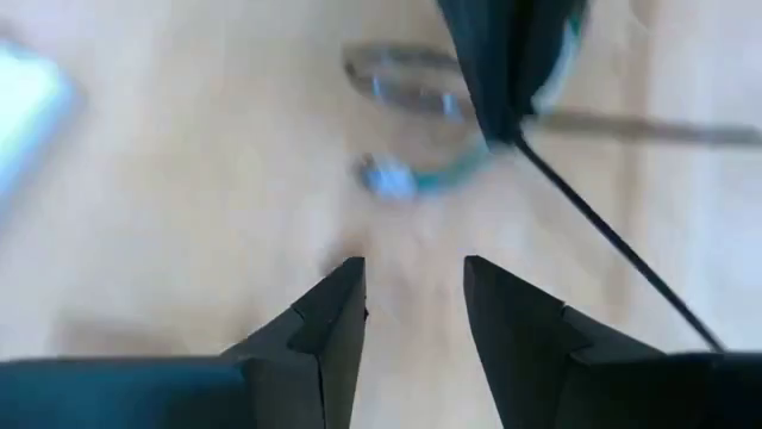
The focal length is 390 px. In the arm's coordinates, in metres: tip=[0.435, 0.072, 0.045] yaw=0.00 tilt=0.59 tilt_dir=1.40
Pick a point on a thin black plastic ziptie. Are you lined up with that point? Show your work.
Thin black plastic ziptie: at (617, 242)
Where the gripper would land: (389, 285)
Gap right in the image ≈ 0.110 m
Gap up in the image ≈ 0.020 m
Image right, in the arm's axes = (cos(yaw), sin(yaw)) = (cos(0.00), sin(0.00)) = (1.000, 0.000)
Image up, in the arm's axes = (-sin(yaw), cos(yaw)) = (0.000, 1.000)
Move = gap right × image right + gap up × image up = 0.110 × (1.000, 0.000) + 0.020 × (0.000, 1.000) = (0.110, 0.020) m
Goal = tip + move = (0.435, 0.072) + (0.110, 0.020) = (0.545, 0.092) m
Length of the move = √(0.110² + 0.020²) = 0.112 m
Lined up (within 0.02 m)? 0.112 ≥ 0.02, so no
